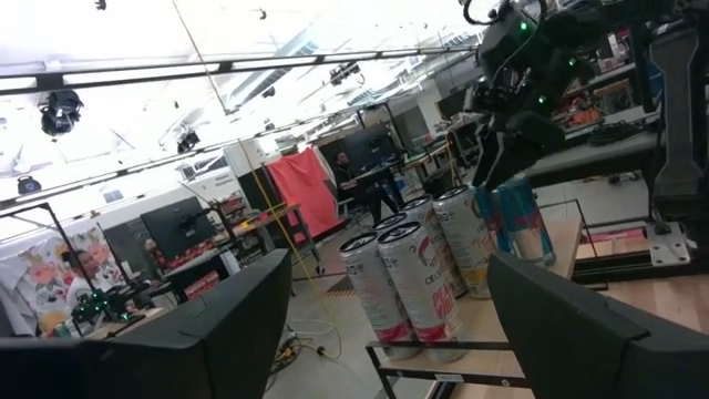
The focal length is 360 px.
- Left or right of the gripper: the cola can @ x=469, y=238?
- Right
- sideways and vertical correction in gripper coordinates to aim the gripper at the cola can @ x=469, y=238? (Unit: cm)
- Right by 14 cm, down by 15 cm
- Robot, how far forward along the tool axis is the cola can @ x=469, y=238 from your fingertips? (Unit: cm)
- Approx. 34 cm
